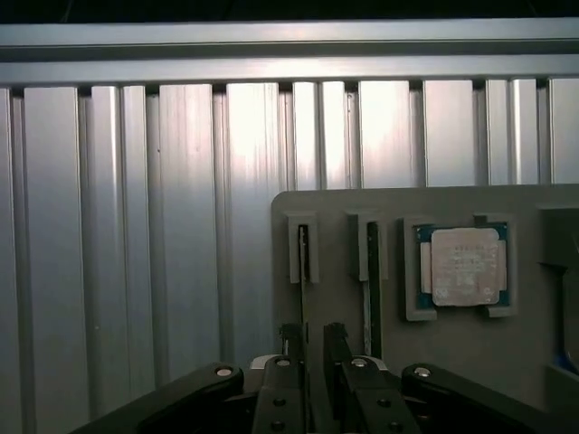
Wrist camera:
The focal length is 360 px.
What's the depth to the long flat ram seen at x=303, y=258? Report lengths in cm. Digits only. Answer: 18.3
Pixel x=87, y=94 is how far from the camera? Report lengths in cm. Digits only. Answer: 21.3
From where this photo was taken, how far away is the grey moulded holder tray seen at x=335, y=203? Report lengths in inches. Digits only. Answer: 8.2
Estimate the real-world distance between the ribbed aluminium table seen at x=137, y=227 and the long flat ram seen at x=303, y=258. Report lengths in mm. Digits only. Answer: 103
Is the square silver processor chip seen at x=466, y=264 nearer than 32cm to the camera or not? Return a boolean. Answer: true
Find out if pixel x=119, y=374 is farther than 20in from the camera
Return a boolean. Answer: false
